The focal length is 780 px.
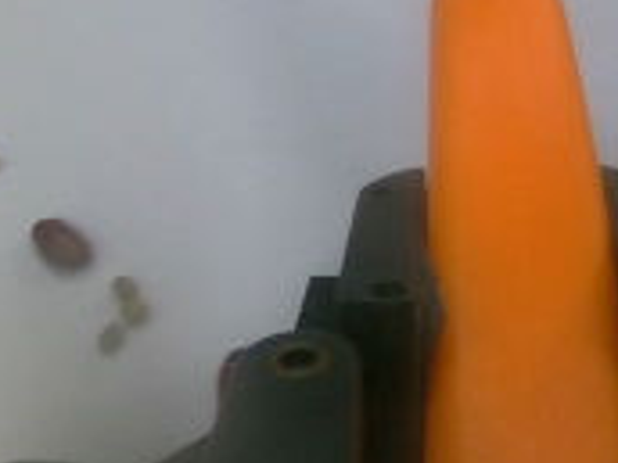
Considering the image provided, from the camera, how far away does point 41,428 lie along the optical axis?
153 mm

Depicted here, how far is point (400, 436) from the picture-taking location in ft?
0.253

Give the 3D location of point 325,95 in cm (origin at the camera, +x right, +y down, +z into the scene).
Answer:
(0.5, -3.5, 20.1)

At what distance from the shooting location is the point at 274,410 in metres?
0.066

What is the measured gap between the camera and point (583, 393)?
0.236 ft

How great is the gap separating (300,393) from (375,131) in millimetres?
132

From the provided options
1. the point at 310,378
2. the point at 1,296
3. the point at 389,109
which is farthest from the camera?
the point at 389,109

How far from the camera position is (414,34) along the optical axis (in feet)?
0.701

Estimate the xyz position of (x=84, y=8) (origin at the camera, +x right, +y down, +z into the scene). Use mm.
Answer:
(-60, -61, 223)

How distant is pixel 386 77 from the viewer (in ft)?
0.669

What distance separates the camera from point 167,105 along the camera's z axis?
0.656ft

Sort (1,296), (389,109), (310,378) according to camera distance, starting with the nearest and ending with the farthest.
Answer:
1. (310,378)
2. (1,296)
3. (389,109)

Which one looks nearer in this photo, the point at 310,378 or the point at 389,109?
the point at 310,378

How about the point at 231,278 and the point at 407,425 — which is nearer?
the point at 407,425

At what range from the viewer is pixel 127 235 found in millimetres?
177

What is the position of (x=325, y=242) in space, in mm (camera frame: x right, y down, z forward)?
(4, 2, 174)

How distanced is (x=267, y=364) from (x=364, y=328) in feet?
0.033

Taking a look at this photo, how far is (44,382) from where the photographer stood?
0.158 meters

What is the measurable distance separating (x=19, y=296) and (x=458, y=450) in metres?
0.120

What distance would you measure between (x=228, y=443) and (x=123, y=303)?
4.27 inches

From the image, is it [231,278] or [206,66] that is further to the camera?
[206,66]

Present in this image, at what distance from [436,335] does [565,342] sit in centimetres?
1.3
